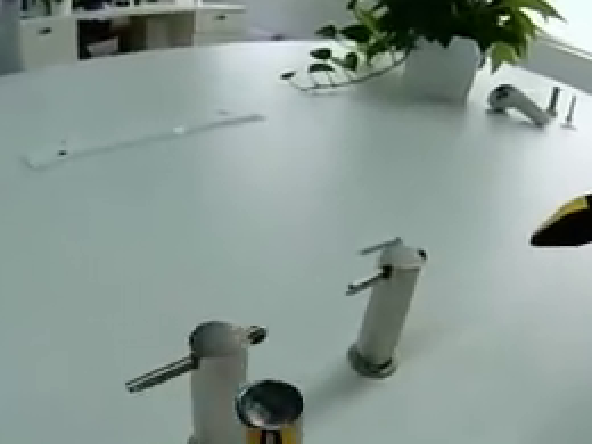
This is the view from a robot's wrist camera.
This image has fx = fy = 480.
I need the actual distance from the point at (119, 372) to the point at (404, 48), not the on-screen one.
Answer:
709 millimetres
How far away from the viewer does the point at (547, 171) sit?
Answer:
575 millimetres
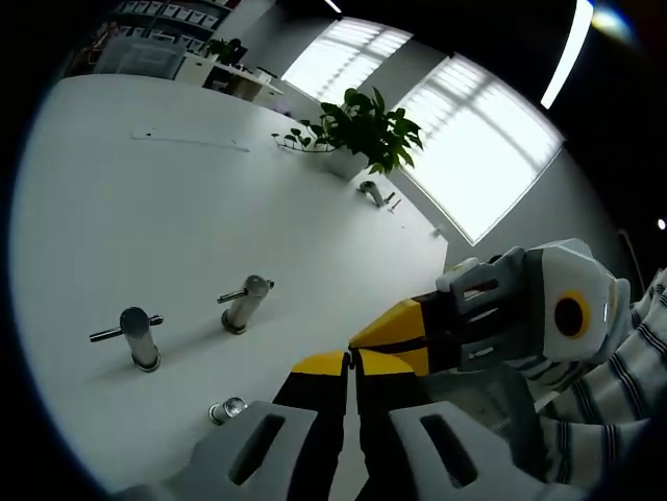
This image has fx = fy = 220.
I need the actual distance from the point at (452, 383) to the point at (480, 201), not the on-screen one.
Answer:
2268 millimetres
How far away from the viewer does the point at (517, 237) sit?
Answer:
1824 millimetres
